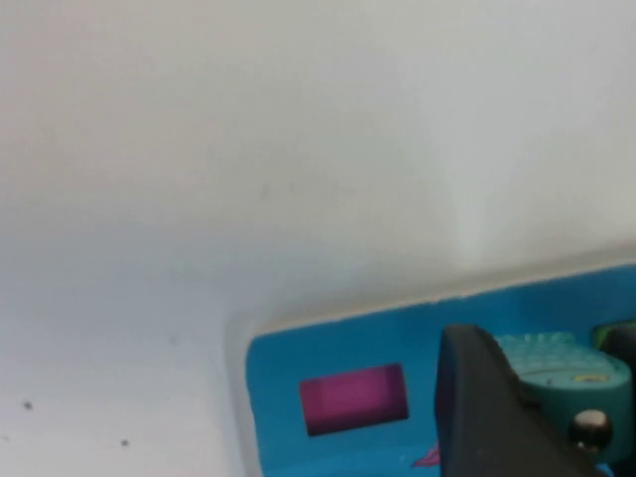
In this picture, how far from the camera is the flat magenta rectangle @ (355,396)?
A: 325 mm
B: 207 mm
C: 131 mm
D: 83 mm
C
In this picture, how far from the camera is the point at (479,332)?
A: 74 mm
B: 109 mm
C: 33 mm
D: 50 mm
B
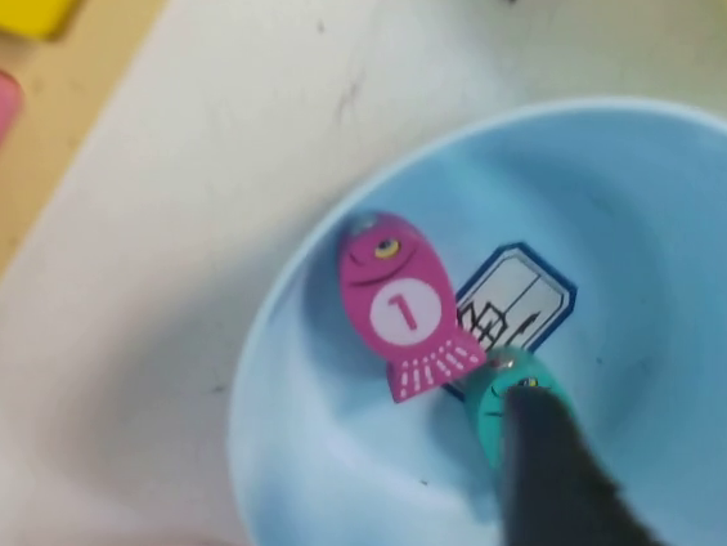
In this picture, how far from the camera is the white label @ (516,301)?
A: 106 mm
B: 301 mm
C: 179 mm
D: 63 mm
C
In this picture, how far from the camera is the point at (604,62)?
A: 164 mm
B: 76 mm
C: 35 mm
A
